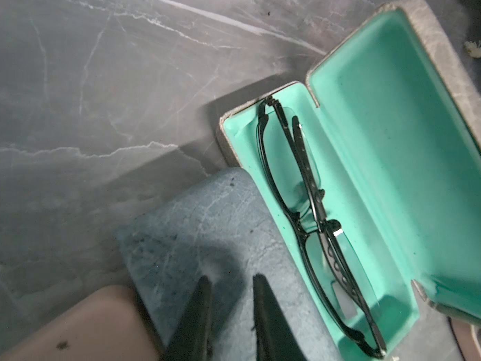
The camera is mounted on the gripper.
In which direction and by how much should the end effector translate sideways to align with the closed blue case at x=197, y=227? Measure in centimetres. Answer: Maybe 1.8 cm left.
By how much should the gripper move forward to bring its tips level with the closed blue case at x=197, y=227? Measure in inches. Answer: Approx. 0.5 in.
